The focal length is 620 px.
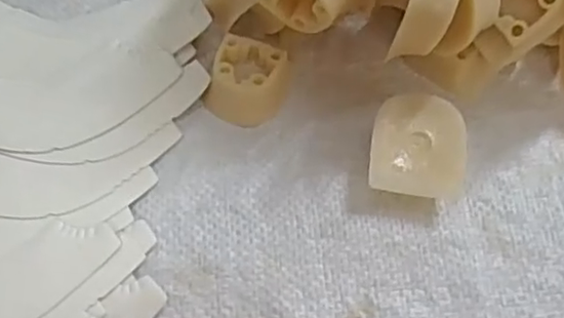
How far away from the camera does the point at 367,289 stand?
0.849 ft

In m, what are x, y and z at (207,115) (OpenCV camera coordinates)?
(-0.035, -0.020, 0.291)

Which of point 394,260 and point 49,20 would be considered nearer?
point 394,260

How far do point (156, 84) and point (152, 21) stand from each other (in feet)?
0.113

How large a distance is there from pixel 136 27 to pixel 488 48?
0.161 metres

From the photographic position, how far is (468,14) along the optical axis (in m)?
0.262

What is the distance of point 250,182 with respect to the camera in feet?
0.912

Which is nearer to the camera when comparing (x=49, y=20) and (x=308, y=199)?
(x=308, y=199)

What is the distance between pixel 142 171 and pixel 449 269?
0.139 metres

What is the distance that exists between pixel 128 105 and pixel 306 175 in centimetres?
8.7

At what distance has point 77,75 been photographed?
0.287 m

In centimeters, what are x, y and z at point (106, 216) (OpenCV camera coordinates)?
(-7.5, 2.5, 25.9)

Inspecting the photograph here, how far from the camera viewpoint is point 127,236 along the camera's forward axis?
255 mm

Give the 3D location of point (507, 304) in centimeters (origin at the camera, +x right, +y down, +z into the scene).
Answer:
(9.2, 6.0, 26.1)

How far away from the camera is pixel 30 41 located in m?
0.297

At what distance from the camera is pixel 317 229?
26.9 cm

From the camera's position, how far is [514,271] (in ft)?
0.878

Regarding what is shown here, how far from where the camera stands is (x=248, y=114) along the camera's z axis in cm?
28.7

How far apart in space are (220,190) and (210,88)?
0.048m

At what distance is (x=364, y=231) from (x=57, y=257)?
130 mm
